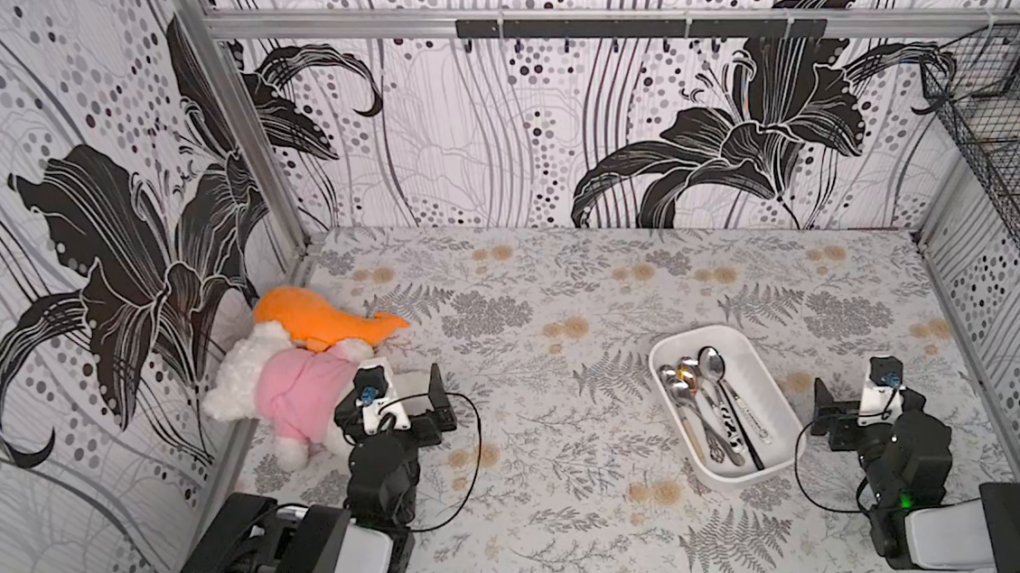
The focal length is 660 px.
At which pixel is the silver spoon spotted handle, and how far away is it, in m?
(728, 426), 0.958 m
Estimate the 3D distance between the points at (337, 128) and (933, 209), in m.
1.068
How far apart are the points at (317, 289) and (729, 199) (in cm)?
76.7
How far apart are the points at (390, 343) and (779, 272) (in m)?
0.685
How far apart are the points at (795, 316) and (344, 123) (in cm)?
81.7
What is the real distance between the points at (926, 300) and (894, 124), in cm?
30.6
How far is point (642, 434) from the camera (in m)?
0.981
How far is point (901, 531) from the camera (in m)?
0.692
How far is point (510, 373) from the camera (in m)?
1.052
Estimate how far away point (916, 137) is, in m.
1.119
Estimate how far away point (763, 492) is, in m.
0.917
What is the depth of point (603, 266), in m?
1.194
